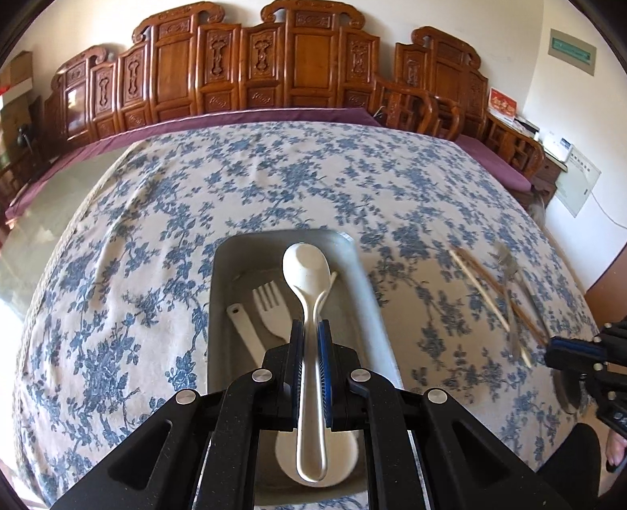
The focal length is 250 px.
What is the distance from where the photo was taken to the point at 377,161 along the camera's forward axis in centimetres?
46.3

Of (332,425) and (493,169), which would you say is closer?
(332,425)

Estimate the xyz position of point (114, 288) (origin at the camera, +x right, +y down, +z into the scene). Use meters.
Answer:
(-0.232, 0.036, 0.217)

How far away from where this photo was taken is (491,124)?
1.11 meters

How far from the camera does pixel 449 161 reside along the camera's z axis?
54.1cm

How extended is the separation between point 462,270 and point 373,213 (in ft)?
0.48

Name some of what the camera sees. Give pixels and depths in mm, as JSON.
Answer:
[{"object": "white spoon", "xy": [308, 274], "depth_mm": 137}, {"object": "tray", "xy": [221, 274], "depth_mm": 202}]

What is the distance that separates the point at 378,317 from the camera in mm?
169

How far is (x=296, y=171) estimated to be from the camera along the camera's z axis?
40.2 cm

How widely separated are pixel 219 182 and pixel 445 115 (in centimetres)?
88.5

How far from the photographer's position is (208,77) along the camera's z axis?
915 mm

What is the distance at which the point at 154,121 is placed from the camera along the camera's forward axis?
0.97 meters

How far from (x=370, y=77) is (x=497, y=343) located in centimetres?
132.1

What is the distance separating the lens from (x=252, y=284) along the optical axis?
0.24 metres

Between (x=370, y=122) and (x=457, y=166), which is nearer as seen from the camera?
(x=457, y=166)

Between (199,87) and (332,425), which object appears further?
(199,87)

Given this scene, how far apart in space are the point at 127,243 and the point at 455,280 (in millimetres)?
430

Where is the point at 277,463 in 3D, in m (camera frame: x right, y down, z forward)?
(-0.026, 0.154, 0.134)
